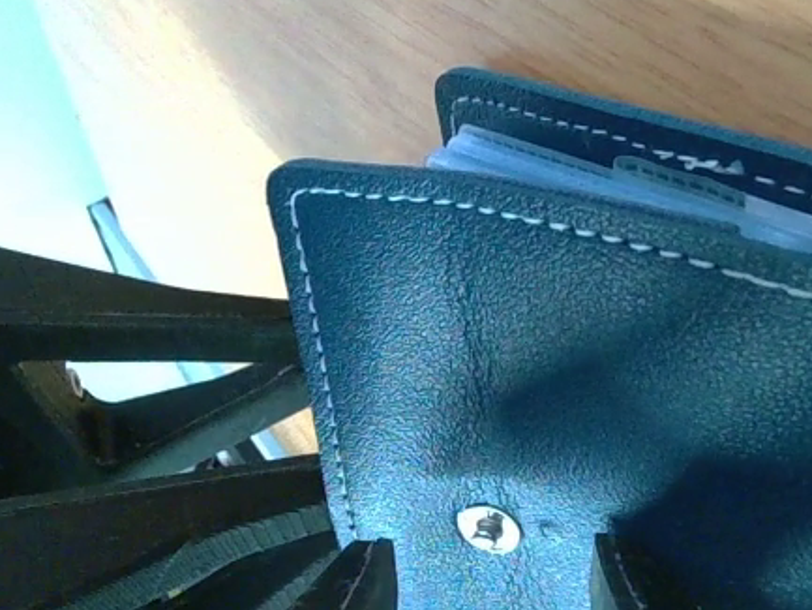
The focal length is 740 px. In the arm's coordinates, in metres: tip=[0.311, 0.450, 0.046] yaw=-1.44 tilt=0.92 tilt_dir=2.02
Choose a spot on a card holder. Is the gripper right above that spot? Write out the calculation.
Card holder: pixel (567, 359)
Where the gripper would land: (529, 551)
Error right in the image: about -0.001 m
Error up in the image: about 0.032 m
Image right, in the arm's axes = (cos(yaw), sin(yaw)) = (cos(-1.44), sin(-1.44)) = (0.130, -0.991)
Image up, in the arm's axes = (-sin(yaw), cos(yaw)) = (0.991, 0.130)
Move = error right * image right + error up * image up = -0.001 * (0.130, -0.991) + 0.032 * (0.991, 0.130) = (0.032, 0.005) m
Target = tip + move = (0.311, 0.450) + (0.032, 0.005) = (0.343, 0.455) m
Length of the move = sqrt(0.032^2 + 0.005^2) = 0.032 m
Lined up (within 0.02 m)? 0.032 >= 0.02, so no
